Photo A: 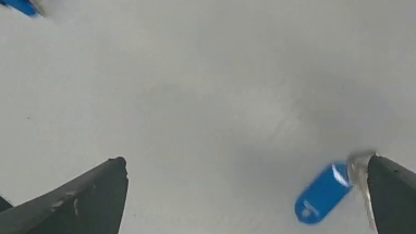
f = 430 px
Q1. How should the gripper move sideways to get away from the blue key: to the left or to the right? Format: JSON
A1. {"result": "left"}

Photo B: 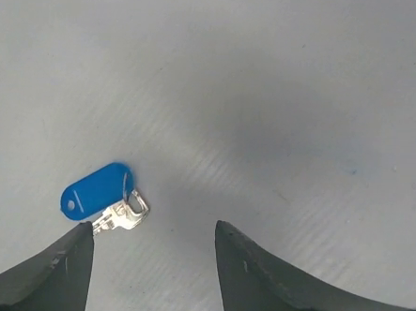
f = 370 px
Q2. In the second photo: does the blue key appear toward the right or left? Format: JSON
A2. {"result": "left"}

